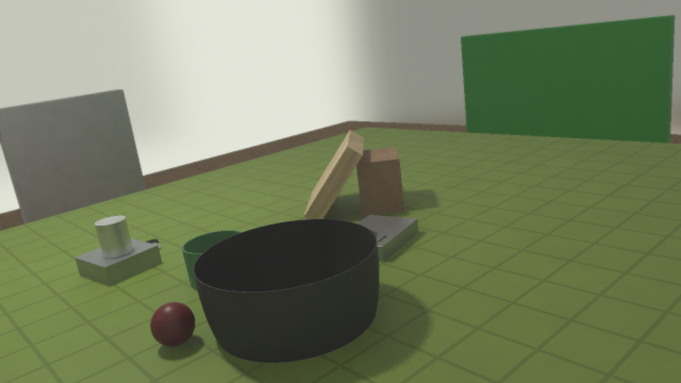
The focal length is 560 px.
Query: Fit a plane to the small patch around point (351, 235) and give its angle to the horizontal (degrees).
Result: About 89 degrees.
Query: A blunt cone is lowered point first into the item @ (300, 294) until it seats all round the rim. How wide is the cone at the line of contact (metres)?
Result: About 0.18 m.
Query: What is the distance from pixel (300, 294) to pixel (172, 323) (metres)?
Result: About 0.14 m.
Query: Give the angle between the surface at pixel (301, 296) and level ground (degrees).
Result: About 89 degrees.
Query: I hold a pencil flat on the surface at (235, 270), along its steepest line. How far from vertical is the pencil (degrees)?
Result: About 6 degrees.
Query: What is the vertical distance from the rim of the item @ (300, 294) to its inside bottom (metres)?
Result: About 0.07 m.
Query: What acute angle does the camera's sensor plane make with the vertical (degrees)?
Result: About 16 degrees.
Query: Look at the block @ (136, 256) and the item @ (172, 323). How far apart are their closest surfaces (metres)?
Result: About 0.19 m.
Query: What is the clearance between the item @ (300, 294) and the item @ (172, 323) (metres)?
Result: About 0.01 m.
